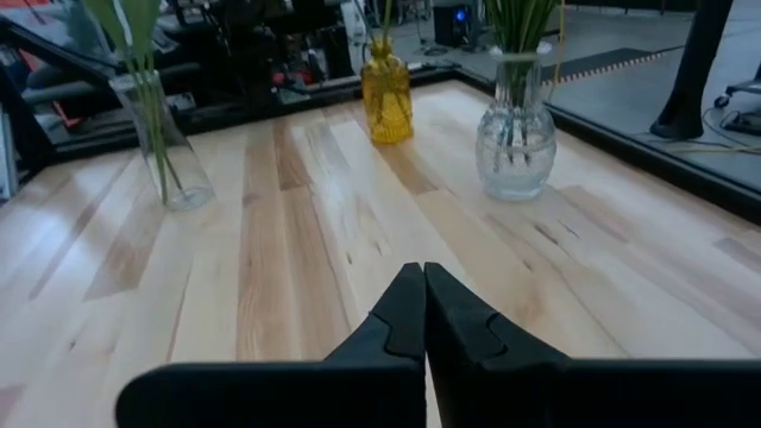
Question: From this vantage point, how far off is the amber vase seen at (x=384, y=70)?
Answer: Its depth is about 49.6 centimeters.

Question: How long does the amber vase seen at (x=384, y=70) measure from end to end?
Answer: It's 13.1 centimeters long.

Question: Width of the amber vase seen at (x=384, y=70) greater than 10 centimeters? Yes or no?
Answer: no

